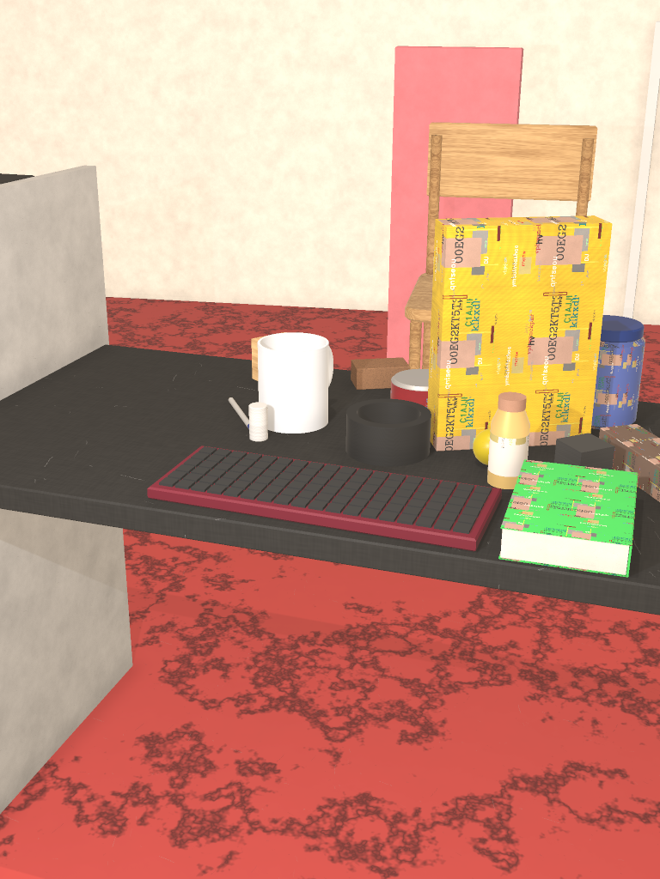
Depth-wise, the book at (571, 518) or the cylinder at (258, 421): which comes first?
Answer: The book.
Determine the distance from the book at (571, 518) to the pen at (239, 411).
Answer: 51 cm.
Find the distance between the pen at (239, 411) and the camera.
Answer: 137 cm.
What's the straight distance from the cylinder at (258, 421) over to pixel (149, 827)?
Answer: 66 cm.
